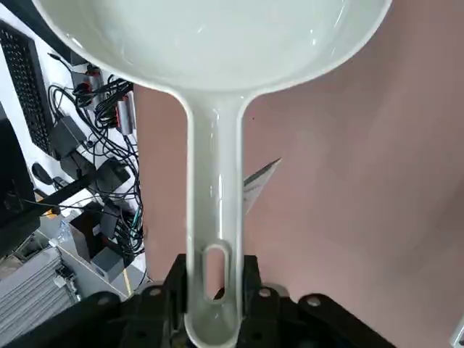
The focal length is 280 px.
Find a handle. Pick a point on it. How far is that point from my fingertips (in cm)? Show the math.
Where the fingertips would meet: pixel (218, 269), depth ≈ 15.6 cm
Handle: pixel (214, 181), depth ≈ 15.3 cm
Forward = object depth - fingertip depth = 15.3 - 15.6 = -0.3 cm
Right of the fingertips ≈ -0.2 cm
Down from the fingertips ≈ -4.9 cm
Total distance = √(forward² + right² + down²) = √((-0.3)² + (-0.2)² + (-4.9)²) = 4.9 cm
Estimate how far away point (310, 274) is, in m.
0.662
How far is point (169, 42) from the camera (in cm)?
19.5
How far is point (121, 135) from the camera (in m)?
0.750
